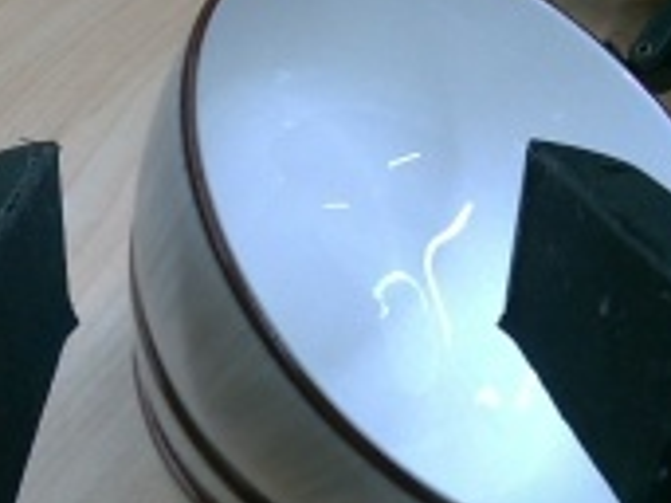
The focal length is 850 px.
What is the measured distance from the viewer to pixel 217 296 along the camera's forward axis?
0.423 ft

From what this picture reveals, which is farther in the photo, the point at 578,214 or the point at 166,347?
the point at 166,347

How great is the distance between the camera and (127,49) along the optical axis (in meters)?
0.330

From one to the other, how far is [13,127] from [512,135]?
0.187 m

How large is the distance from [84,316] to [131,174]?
0.193 feet

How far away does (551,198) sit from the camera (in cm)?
10.2

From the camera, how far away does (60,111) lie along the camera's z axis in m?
0.306

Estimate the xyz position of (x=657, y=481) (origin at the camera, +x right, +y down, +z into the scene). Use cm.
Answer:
(3.1, 2.2, 8.6)

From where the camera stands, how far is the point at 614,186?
9.9 cm

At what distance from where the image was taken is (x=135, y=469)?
231 millimetres

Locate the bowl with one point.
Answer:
(355,182)

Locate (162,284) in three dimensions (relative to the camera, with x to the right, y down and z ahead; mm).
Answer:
(-30, 6, 144)

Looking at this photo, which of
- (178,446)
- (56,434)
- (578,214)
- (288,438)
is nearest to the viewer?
(578,214)

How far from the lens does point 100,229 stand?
277 millimetres

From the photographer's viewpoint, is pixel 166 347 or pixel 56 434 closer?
pixel 166 347

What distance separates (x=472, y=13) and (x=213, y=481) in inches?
4.53

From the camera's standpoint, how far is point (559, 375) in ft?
0.335
